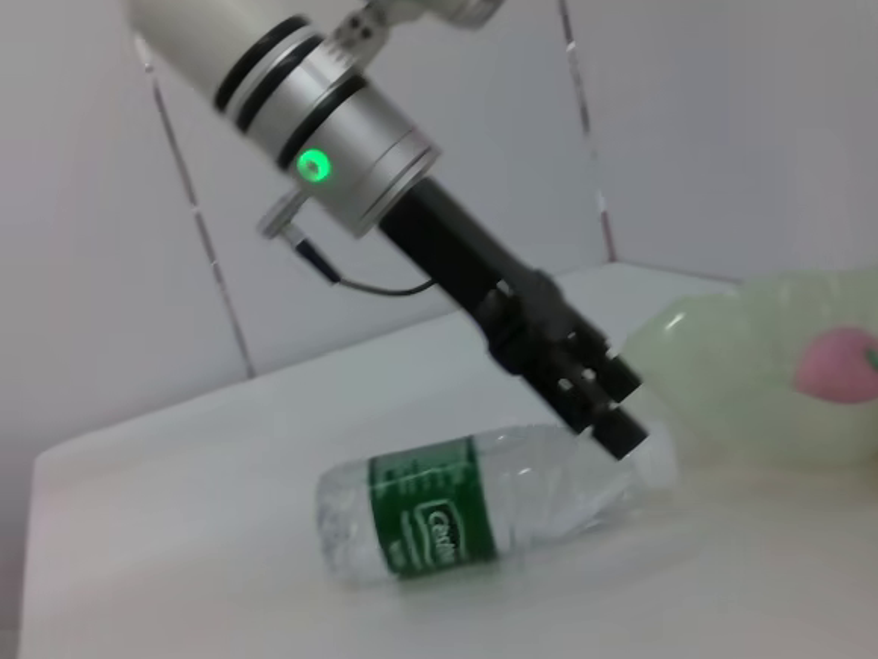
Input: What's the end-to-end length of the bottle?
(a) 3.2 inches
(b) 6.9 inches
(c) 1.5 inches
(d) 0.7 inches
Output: b
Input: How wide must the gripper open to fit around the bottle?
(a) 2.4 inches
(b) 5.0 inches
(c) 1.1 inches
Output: a
